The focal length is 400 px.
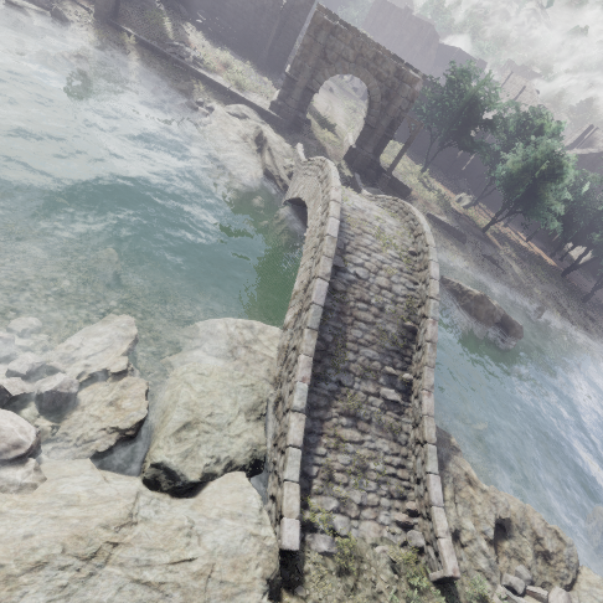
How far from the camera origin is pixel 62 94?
56.9 feet

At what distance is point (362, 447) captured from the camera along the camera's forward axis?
9808mm

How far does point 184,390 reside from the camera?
8452mm

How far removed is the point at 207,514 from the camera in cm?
691

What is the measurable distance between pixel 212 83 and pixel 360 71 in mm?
8689

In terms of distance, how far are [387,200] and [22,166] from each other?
13.9 metres

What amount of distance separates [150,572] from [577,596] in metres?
11.0

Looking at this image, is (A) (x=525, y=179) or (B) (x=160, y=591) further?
(A) (x=525, y=179)

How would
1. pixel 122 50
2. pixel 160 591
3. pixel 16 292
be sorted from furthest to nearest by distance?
pixel 122 50
pixel 16 292
pixel 160 591

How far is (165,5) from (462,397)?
31.9 meters

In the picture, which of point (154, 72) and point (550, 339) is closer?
point (154, 72)

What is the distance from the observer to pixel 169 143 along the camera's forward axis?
19.6 metres

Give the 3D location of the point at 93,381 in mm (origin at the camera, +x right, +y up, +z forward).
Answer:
(-4299, -1660, 8301)

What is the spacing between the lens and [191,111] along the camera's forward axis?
21.2 m

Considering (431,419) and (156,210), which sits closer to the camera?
(431,419)

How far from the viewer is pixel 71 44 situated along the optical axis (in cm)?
1979

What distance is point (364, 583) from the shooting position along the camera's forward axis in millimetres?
7568

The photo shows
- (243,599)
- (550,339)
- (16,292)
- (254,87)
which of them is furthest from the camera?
(550,339)

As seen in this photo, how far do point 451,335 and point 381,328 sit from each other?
11878 millimetres

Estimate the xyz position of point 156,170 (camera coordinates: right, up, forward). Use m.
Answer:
(-6.39, 5.80, 17.76)

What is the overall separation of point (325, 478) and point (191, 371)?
12.7 feet

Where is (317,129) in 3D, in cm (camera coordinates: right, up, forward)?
(109, 1179, 2733)

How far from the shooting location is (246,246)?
17.2 meters
